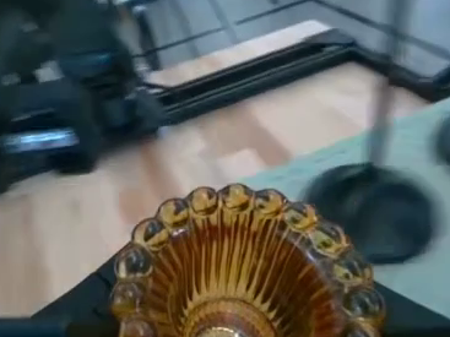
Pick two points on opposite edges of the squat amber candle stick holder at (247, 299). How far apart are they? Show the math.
Physical size ≈ 4.4 cm
Opposite edges: (114, 287), (372, 287)
Apparent size = 372 - 114 = 258 px
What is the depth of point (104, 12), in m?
0.479
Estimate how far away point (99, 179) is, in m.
0.510
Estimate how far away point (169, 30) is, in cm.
320.7
